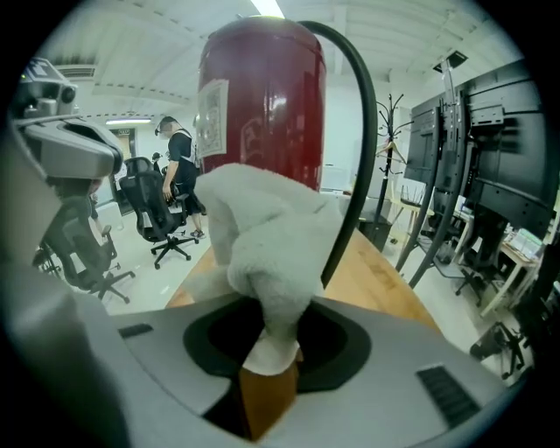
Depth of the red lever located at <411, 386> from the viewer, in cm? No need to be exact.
This photo doesn't show any red lever.
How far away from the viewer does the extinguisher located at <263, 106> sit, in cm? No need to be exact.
Looking through the camera, the extinguisher located at <263, 106> is about 7 cm away.
